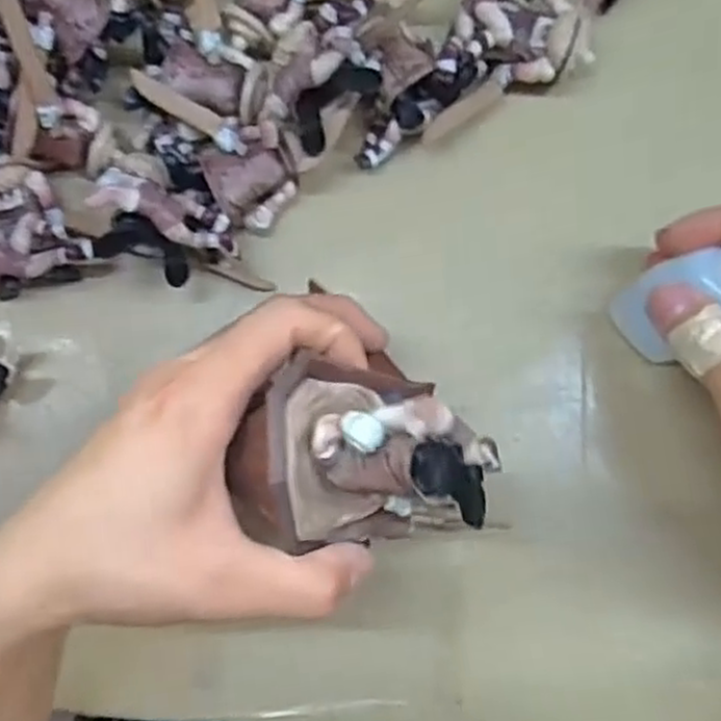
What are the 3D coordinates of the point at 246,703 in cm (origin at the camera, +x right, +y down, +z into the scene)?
(-4.9, 14.6, 32.9)

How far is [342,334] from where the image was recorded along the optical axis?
0.27 meters

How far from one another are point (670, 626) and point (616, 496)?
55mm

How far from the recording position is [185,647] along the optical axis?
0.33 meters

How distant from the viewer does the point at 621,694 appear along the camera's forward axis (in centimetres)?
32.8

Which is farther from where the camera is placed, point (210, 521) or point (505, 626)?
point (505, 626)

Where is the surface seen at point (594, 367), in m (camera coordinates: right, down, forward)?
(0.097, 0.004, 0.350)

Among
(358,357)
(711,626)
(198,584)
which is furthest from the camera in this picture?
(711,626)

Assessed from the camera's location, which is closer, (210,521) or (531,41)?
(210,521)

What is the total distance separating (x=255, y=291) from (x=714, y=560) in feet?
0.72

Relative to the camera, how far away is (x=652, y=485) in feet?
1.12

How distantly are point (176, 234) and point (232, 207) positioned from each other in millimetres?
33

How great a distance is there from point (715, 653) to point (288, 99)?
0.900 feet

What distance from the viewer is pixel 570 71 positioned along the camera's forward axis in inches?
13.98

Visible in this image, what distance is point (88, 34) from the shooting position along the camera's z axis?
0.33 meters

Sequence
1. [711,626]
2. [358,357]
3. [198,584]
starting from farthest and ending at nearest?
[711,626] → [358,357] → [198,584]

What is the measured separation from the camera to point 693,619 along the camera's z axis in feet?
1.07

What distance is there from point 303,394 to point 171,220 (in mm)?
108

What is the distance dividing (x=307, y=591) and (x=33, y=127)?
0.733 ft

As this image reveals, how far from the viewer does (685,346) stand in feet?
0.98

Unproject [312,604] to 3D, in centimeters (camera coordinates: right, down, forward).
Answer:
(-1.5, 7.3, 23.4)

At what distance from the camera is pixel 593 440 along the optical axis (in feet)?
1.14
